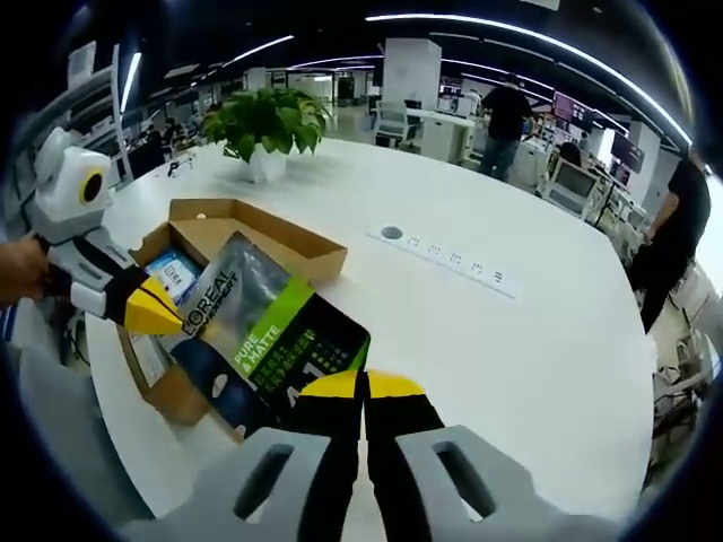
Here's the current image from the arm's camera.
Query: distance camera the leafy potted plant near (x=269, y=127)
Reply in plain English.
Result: I'd say 0.50 m.
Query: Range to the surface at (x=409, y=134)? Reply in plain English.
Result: The camera is 2.87 m from the surface at (x=409, y=134).
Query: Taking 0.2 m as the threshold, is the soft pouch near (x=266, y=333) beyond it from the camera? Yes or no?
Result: no
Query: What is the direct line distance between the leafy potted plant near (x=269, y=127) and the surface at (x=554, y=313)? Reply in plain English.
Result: They're about 0.74 m apart.
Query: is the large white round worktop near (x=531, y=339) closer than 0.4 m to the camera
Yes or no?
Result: yes
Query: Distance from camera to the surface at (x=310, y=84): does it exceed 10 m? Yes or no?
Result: no
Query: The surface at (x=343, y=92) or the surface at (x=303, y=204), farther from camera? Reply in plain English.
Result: The surface at (x=343, y=92).
